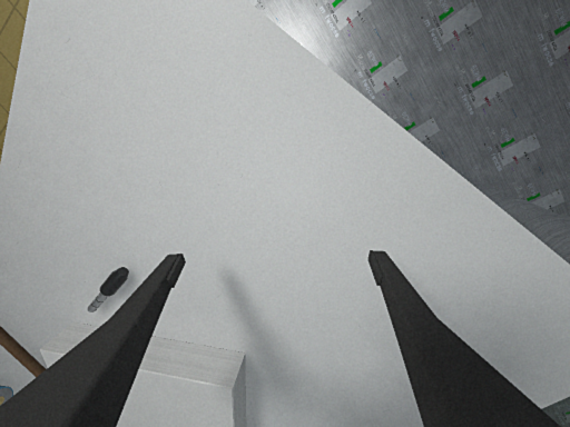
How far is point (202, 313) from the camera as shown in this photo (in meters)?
0.18

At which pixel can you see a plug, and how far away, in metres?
(109, 287), 0.175 metres

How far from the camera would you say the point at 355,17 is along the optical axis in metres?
0.69

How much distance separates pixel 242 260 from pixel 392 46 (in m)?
0.80

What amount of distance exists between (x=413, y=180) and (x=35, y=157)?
8.97 inches

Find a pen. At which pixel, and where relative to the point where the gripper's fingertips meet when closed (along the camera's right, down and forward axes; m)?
(20, 354), offset (-0.241, 0.109, 0.103)

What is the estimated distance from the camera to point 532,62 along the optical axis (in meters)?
0.66

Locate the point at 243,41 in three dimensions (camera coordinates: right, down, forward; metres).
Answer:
(-0.020, -0.081, 0.118)

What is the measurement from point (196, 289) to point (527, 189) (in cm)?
100.9

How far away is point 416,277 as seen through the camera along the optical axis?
147 millimetres

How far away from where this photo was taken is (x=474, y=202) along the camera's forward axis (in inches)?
5.01

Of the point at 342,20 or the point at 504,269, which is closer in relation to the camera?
the point at 504,269

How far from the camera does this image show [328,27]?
0.70m

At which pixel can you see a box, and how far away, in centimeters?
[174,383], 17.5 centimeters

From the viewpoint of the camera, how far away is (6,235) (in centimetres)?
18.9

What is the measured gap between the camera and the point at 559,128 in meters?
0.70

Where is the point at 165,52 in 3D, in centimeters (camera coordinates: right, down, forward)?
(-6.0, -8.0, 12.5)

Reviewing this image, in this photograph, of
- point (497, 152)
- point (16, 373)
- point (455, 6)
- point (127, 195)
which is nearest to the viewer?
point (127, 195)

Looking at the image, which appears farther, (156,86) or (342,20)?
(342,20)

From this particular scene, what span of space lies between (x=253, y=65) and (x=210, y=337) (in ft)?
0.61
